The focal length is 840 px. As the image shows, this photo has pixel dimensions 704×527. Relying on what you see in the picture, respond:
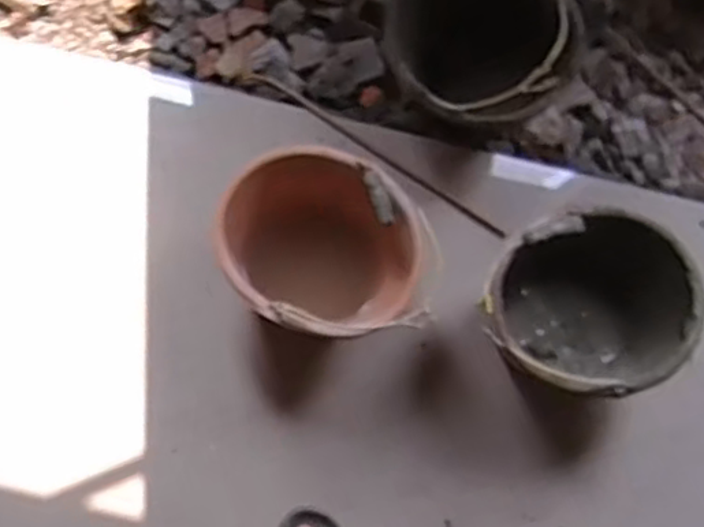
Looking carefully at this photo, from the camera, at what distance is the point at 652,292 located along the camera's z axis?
1248 mm

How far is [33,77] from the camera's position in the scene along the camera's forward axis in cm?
134.2

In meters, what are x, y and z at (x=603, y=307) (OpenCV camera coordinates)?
(0.363, 0.066, 1.291)

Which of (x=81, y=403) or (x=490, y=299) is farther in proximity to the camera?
(x=81, y=403)

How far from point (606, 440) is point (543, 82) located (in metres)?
0.568

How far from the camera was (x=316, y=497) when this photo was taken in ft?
4.102

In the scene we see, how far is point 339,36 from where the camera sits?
145.5cm

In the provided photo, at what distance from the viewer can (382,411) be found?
129.7 cm

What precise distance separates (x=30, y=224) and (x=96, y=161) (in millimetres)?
147

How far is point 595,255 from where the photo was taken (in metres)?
1.283

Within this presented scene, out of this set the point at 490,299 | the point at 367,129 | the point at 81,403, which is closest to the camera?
the point at 490,299

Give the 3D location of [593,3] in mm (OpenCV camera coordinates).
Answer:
(395, -435, 1465)

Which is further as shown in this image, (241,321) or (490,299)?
(241,321)

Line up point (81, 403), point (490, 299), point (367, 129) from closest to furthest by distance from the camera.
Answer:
point (490, 299) < point (81, 403) < point (367, 129)

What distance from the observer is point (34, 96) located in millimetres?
1342

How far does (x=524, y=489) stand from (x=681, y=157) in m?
0.616

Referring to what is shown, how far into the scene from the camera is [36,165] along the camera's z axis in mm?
1327

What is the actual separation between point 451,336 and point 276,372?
0.907 ft

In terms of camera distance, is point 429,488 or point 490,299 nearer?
point 490,299

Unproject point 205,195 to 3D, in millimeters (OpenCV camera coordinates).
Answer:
(-241, -110, 1340)

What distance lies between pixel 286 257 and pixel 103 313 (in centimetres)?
32.5

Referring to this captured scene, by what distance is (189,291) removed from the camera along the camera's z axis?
4.214 ft

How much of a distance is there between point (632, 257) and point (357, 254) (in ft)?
1.301
